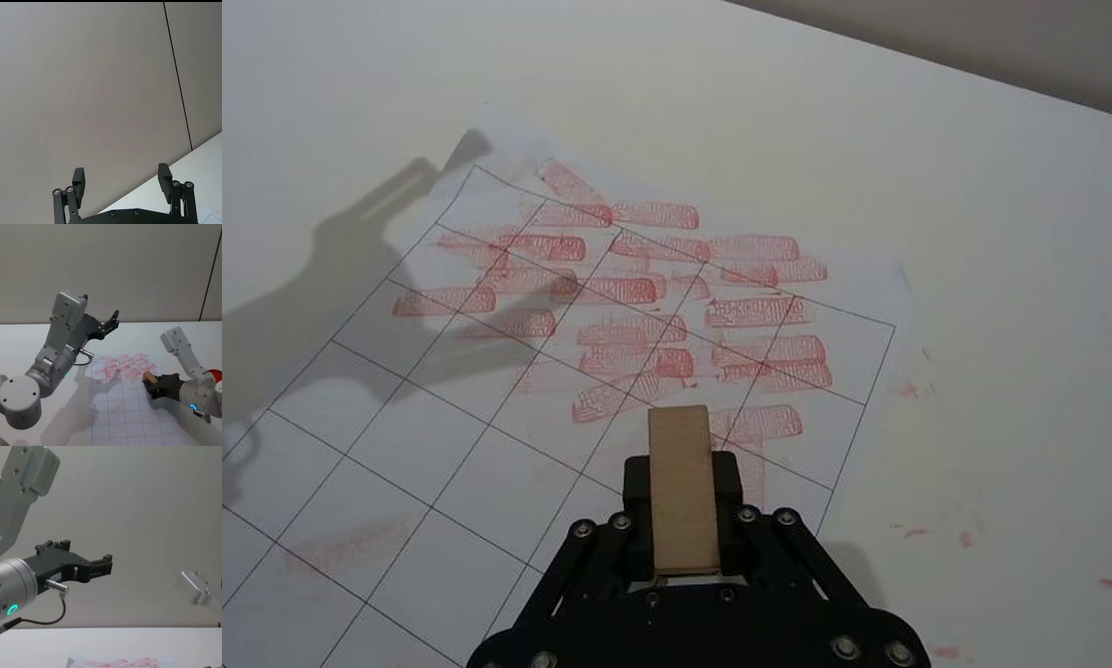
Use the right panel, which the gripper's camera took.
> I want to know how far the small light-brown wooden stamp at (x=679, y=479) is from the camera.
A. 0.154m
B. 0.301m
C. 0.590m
A
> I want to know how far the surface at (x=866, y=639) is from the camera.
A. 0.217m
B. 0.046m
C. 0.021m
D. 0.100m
D
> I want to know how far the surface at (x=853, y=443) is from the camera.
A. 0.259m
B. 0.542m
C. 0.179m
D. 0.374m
C
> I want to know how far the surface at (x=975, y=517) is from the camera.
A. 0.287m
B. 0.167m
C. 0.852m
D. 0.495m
B
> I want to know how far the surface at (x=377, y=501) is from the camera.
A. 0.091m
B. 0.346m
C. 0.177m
C
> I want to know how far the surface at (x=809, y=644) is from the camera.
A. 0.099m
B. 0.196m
A
